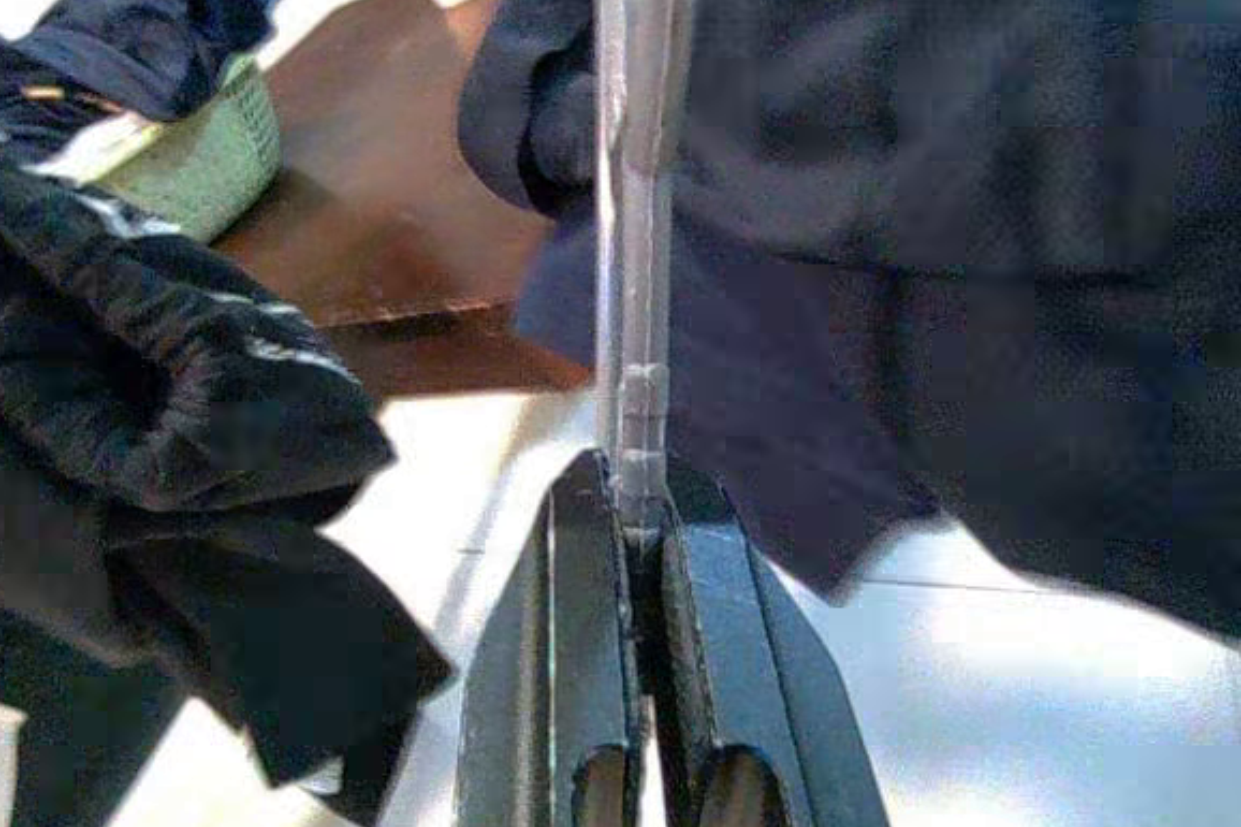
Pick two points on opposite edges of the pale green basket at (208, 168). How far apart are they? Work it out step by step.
Physical size ≈ 8.3 cm
Endpoints: (173, 122), (242, 213)
Size in pixels = sqrt((242 - 173)^2 + (213 - 122)^2) = 114 px
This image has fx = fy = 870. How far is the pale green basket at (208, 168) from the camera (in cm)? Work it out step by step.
Distance = focal length * physical size / size in pixels = 870 * 8.3 / 114 = 63.3 cm
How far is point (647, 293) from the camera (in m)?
0.086
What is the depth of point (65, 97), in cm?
58.1
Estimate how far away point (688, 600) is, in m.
0.077
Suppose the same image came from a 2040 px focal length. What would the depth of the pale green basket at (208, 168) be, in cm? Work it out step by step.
Distance = focal length * physical size / size in pixels = 2040 * 8.3 / 114 = 148.5 cm
